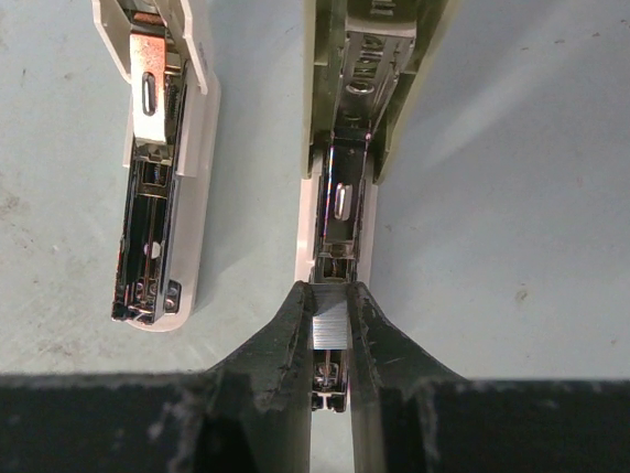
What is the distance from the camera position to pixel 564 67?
187 mm

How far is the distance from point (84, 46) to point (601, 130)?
0.210 metres

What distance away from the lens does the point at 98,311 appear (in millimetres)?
197

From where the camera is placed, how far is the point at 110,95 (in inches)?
7.41

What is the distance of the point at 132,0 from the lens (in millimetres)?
135

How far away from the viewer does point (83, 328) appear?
7.80 inches

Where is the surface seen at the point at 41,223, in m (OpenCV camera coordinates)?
(-0.110, -0.005, 0.194)

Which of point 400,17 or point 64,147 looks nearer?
point 400,17

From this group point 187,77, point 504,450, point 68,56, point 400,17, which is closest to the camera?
point 504,450

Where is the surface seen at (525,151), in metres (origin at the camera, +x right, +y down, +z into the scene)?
(0.086, -0.035, 0.191)

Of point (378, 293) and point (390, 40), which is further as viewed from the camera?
point (378, 293)

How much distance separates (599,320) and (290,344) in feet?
0.541

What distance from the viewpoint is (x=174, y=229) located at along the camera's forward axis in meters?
0.177

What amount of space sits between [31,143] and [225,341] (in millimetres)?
110

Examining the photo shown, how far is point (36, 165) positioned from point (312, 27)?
0.148 meters

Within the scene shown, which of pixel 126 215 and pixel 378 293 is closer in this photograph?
pixel 126 215

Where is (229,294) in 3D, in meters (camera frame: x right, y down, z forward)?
(-0.035, 0.024, 0.197)

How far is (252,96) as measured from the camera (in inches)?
7.41

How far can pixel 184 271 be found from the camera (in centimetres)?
18.7

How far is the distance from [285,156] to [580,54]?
0.415 ft

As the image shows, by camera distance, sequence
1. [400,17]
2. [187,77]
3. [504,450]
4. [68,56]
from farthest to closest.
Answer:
[68,56], [187,77], [400,17], [504,450]

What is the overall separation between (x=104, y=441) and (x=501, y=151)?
7.43 inches

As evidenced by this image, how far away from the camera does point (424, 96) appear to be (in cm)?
18.8
